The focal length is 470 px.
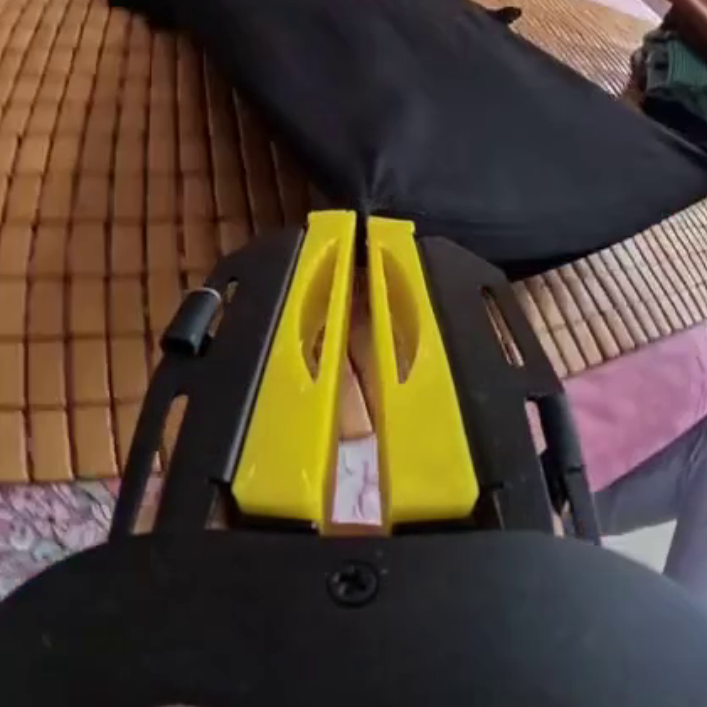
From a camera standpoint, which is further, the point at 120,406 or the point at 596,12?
the point at 596,12

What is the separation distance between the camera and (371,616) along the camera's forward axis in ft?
0.176

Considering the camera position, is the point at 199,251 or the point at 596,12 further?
the point at 596,12

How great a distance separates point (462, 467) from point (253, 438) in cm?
3.2

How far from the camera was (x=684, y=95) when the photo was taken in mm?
666

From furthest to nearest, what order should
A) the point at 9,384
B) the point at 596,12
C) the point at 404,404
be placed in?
the point at 596,12 > the point at 9,384 > the point at 404,404

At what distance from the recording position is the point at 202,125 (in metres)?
0.380

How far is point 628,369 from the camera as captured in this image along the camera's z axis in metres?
0.444

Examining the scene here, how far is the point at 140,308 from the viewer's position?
30.8cm

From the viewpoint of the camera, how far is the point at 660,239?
55.0cm

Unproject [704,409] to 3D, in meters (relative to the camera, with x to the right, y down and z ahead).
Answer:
(0.418, 0.096, 0.490)

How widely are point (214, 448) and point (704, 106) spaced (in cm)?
99.9

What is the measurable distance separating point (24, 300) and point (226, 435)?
29.0cm

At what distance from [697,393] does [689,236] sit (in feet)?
0.848

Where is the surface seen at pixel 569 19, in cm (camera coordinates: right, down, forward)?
(52.3, -75.6, 84.5)

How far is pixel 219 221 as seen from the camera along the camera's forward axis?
1.154 feet

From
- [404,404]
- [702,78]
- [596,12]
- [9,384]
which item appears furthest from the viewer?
[596,12]

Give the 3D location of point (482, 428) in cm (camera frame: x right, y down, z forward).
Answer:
(2.1, 1.3, 7.6)

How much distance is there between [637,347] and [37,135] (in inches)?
24.18

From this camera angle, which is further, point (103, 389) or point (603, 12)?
point (603, 12)

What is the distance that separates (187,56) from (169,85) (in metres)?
0.051

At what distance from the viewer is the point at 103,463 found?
268 millimetres

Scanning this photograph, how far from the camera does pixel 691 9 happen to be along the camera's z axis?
0.587m
